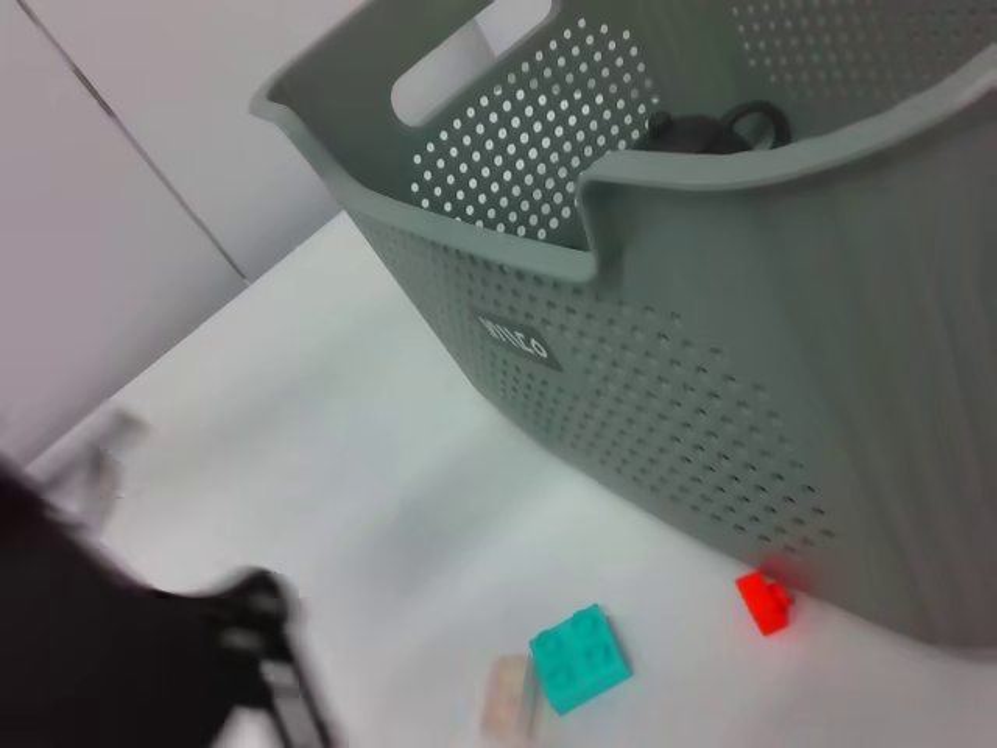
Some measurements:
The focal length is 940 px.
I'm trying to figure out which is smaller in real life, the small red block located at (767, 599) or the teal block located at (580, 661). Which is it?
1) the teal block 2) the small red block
2) the small red block

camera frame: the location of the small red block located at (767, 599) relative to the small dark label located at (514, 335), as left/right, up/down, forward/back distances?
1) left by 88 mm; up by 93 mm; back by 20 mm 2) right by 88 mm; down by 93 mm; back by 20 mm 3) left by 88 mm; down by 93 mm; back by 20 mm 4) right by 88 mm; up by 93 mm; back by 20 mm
2) right by 88 mm; down by 93 mm; back by 20 mm

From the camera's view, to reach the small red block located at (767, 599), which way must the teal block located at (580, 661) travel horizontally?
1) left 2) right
2) right

